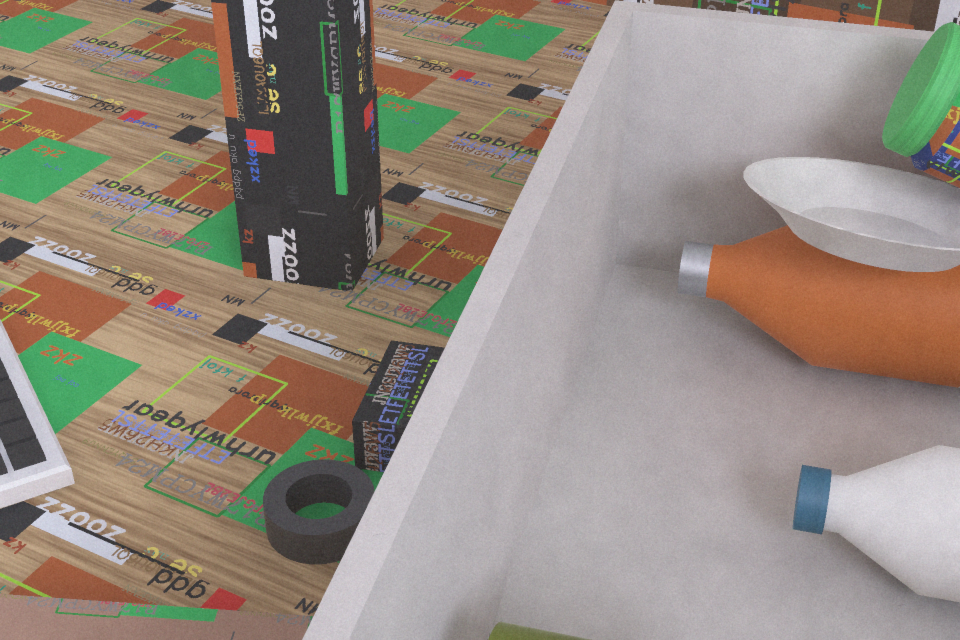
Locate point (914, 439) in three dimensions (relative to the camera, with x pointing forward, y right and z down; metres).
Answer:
(0.703, 0.227, 0.063)

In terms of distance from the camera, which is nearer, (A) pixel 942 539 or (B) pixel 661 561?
(A) pixel 942 539

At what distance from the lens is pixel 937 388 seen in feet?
2.425

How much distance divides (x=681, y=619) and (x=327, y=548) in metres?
0.166

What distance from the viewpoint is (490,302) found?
510 millimetres

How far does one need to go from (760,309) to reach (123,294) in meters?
0.381

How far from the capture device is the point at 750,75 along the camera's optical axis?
752 millimetres

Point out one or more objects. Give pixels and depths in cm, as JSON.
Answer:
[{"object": "plate", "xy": [864, 211], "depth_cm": 71.1}]

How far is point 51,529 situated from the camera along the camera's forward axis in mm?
652

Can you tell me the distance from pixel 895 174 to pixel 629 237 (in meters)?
0.170

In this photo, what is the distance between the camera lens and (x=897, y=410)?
0.723 meters

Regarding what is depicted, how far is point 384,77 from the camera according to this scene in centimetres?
107.8

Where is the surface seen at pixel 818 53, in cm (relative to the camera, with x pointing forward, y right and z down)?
(73.5, 18.5, -14.6)

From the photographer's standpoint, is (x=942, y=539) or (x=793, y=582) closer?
(x=942, y=539)

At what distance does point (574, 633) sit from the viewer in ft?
1.948

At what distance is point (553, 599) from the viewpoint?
0.611 metres

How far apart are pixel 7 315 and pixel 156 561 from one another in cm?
24.2

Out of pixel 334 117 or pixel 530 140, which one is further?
pixel 530 140
